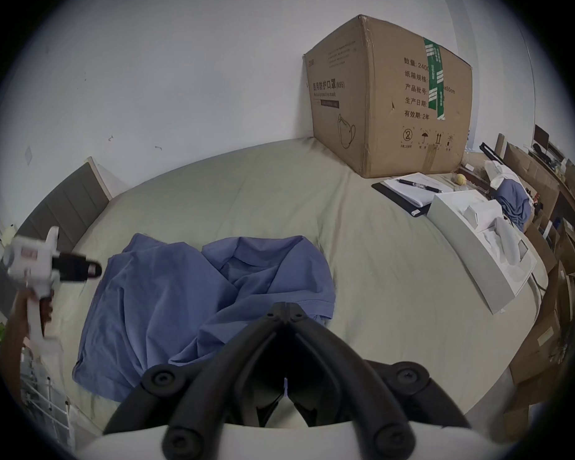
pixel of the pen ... 420,185
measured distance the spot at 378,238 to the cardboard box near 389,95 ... 15.4 inches
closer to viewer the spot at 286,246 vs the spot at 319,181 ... the spot at 286,246
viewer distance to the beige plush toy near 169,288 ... not in the image
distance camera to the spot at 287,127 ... 35.3 inches
